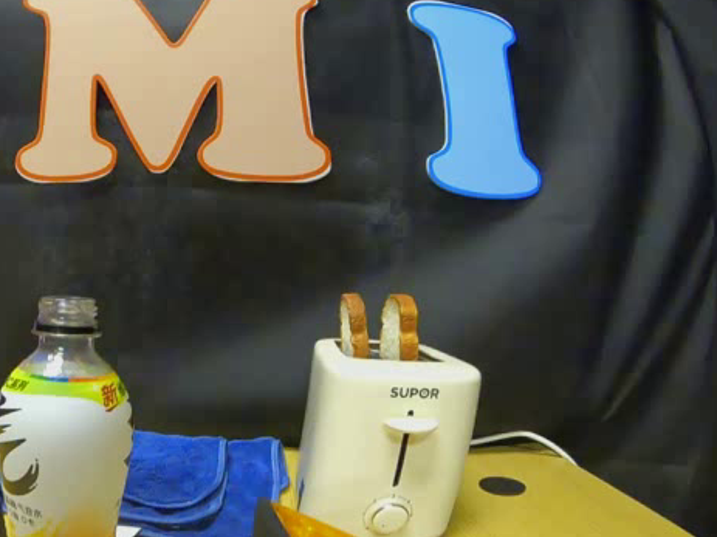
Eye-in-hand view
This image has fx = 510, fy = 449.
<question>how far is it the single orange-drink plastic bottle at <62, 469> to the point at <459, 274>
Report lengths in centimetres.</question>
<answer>~42.6 cm</answer>
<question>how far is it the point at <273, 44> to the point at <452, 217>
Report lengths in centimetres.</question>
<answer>~26.5 cm</answer>
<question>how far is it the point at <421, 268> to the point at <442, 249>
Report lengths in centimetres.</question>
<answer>~3.0 cm</answer>
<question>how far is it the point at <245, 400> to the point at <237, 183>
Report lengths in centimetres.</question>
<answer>~24.3 cm</answer>
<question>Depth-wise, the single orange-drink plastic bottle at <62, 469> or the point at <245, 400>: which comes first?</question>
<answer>The nearer one is the single orange-drink plastic bottle at <62, 469>.</answer>
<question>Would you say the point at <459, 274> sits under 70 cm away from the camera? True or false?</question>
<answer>true</answer>
